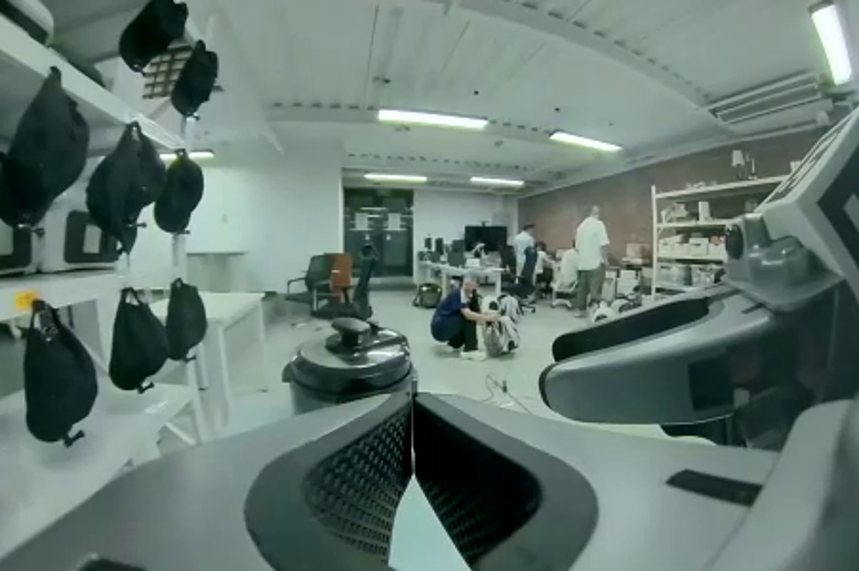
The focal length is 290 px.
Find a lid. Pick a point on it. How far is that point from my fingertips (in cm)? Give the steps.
Where the fingertips would meet: at (427, 382), depth ≈ 11.0 cm
Lid: at (366, 354), depth ≈ 54.5 cm
Forward = object depth − fingertip depth = 54.5 − 11.0 = 43.5 cm
Right of the fingertips ≈ -8.9 cm
Down from the fingertips ≈ 15.2 cm
Total distance = √(forward² + right² + down²) = √(43.5² + (-8.9)² + 15.2²) = 46.9 cm
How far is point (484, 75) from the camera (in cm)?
271.9
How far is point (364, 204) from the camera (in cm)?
492.2
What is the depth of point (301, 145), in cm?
430.3
